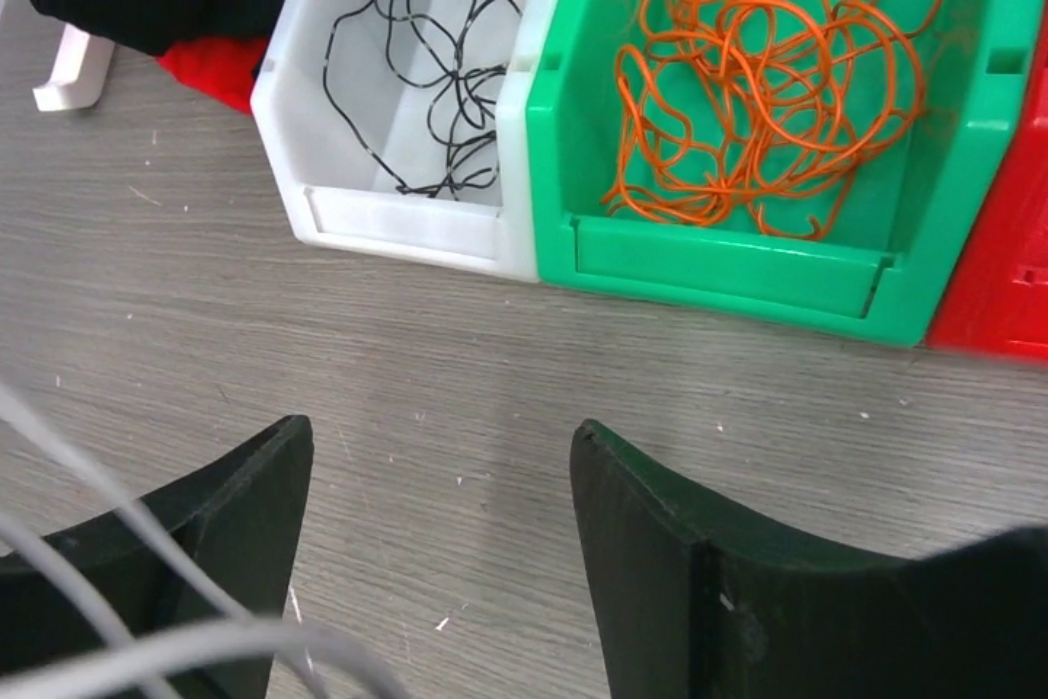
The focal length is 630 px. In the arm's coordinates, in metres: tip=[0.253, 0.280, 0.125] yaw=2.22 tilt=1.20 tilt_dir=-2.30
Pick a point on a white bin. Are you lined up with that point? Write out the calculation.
White bin: pixel (472, 233)
Spot straight below the gripper: (569, 474)
Gap right in the image ≈ -0.020 m
Gap up in the image ≈ 0.088 m
Image right, in the arm's axes = (cos(yaw), sin(yaw)) = (cos(2.22), sin(2.22)) = (-0.605, 0.797)
Image up, in the arm's axes = (-sin(yaw), cos(yaw)) = (-0.797, -0.605)
Move = gap right × image right + gap up × image up = -0.020 × (-0.605, 0.797) + 0.088 × (-0.797, -0.605) = (-0.058, -0.069) m
Goal = tip + move = (0.253, 0.280) + (-0.058, -0.069) = (0.195, 0.211) m
Length of the move = √((-0.058)² + (-0.069)²) = 0.090 m
Lined up (within 0.02 m)? 0.090 ≥ 0.02, so no
